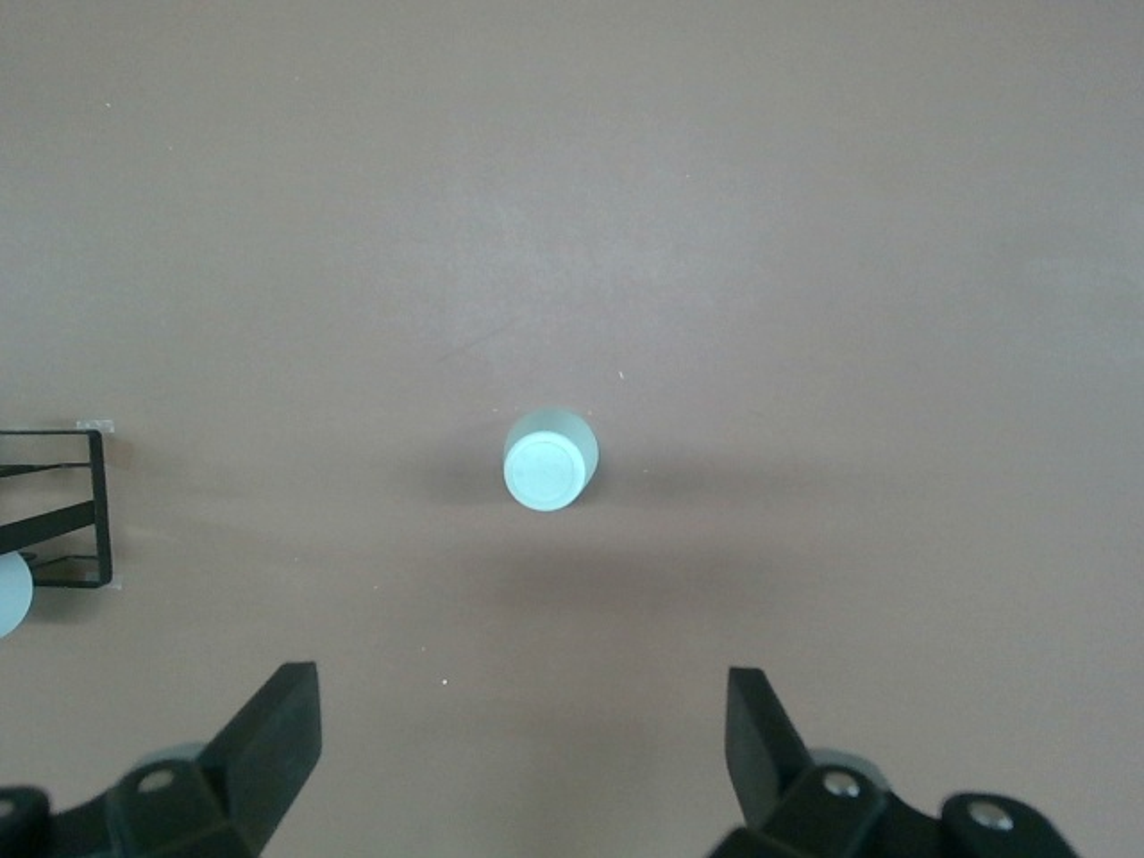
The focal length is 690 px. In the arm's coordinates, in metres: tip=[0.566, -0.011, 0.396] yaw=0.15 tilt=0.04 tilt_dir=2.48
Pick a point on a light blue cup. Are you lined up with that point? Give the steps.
Light blue cup: at (549, 445)
Going straight down, the gripper lands at: (568, 477)
Offset right in the picture ≈ -0.012 m
Offset up in the picture ≈ 0.023 m
Picture right, in the arm's axes = (cos(yaw), sin(yaw)) = (cos(0.15), sin(0.15)) = (0.989, 0.149)
Picture up, in the arm's axes = (-sin(yaw), cos(yaw)) = (-0.149, 0.989)
Move = offset right · picture right + offset up · picture up = -0.012 · (0.989, 0.149) + 0.023 · (-0.149, 0.989) = (-0.015, 0.021) m
New position = tip + move = (0.566, -0.011) + (-0.015, 0.021) = (0.551, 0.010) m
Distance to move = √((-0.015)² + 0.021²) = 0.026 m
Lined up (within 0.02 m)? 0.026 ≥ 0.02, so no
